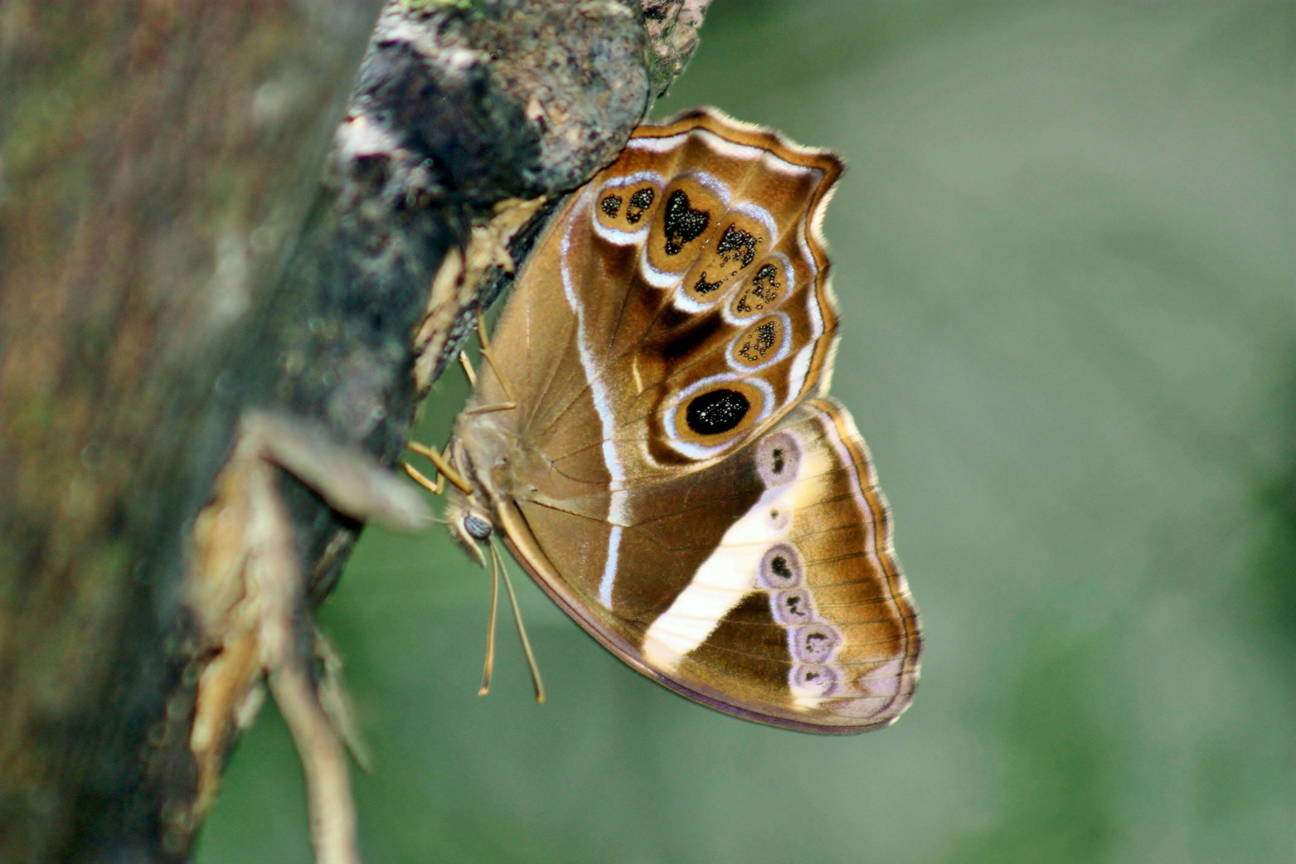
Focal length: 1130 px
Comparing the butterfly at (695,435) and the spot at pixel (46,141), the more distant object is the butterfly at (695,435).
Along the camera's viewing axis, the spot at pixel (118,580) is 1.6 inches out.
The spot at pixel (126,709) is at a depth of 1.6 inches.
